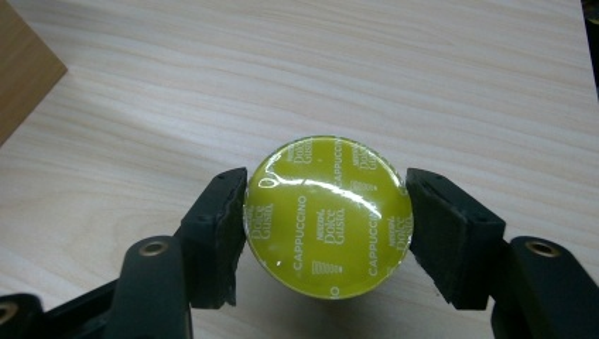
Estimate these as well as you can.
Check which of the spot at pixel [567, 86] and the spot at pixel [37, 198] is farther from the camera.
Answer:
spot at pixel [567, 86]
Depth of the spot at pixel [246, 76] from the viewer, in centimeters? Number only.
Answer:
18.2
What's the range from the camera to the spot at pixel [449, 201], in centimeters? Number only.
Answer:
7.5
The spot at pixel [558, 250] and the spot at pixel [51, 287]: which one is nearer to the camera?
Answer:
spot at pixel [558, 250]
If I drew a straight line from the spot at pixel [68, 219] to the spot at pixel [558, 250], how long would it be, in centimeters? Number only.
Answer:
17.9
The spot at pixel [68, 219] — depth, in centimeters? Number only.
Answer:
14.2
